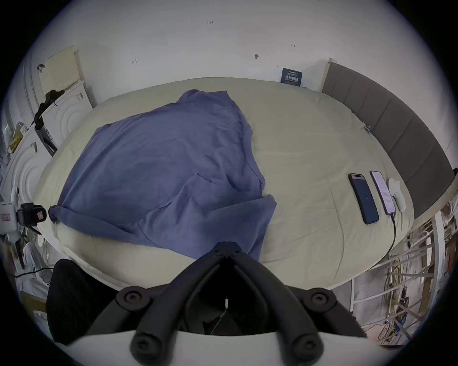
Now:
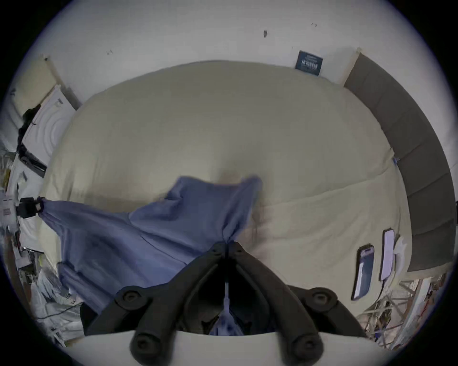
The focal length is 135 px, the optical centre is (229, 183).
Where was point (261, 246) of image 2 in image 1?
[260, 153]
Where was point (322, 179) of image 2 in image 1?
[299, 127]
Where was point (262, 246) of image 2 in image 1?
[260, 154]
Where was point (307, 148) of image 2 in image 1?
[285, 114]
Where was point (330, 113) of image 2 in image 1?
[305, 102]
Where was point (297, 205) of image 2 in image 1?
[282, 136]
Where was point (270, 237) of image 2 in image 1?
[266, 149]
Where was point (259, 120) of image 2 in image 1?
[252, 102]
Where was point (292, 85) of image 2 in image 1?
[276, 89]
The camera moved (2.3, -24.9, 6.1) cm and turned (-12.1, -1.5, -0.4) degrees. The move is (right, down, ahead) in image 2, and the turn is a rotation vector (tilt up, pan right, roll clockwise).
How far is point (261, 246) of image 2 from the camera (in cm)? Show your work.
In image 1: (260, 153)
Lens distortion: too large to triangulate
Depth: about 22.7 cm
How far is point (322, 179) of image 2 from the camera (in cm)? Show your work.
In image 1: (299, 127)
Lens distortion: too large to triangulate
Depth: about 26.9 cm
